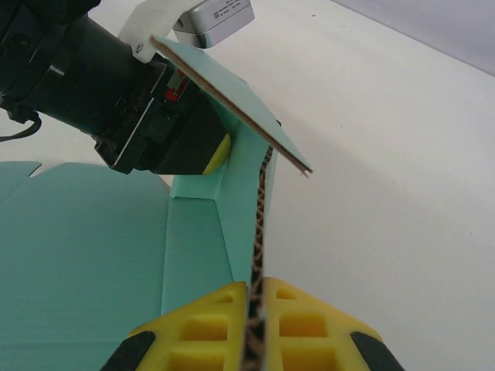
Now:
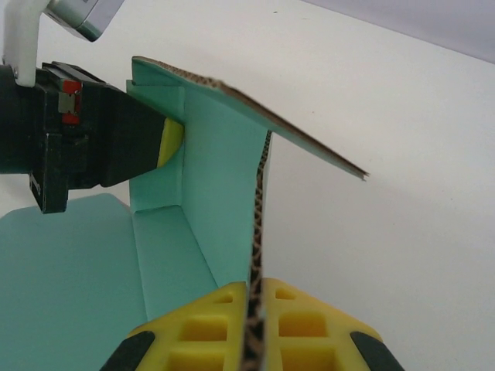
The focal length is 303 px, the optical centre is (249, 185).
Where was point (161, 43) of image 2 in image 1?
hidden
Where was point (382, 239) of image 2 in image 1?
[398, 268]
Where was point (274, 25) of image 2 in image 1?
[312, 30]
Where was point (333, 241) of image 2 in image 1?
[349, 263]
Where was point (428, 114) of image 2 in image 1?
[459, 142]
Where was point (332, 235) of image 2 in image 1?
[349, 257]
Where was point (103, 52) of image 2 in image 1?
hidden
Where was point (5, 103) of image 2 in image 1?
moved
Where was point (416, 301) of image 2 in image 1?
[425, 334]
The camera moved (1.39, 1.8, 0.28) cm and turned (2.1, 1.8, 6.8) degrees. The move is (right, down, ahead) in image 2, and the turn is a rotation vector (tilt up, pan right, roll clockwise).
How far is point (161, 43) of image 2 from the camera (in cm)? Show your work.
In image 1: hidden, so can't triangulate
Depth ≈ 39.1 cm
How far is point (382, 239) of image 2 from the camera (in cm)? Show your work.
In image 1: (398, 268)
Lens distortion: small
Corrected for the turn = (398, 268) rotated by (-2.1, -1.8, -6.8) degrees = (397, 261)
Shift in y = 261 - 239 = 22 px
Pixels from centre = 261 - 185 = 76 px
Depth = (focal length · move down - pixels from centre · move ahead) / shift = (303 · 1.8 - 76 · 0.28) / 22 = (545.4 - 21.28) / 22 = 524.12 / 22 = 23.8 cm
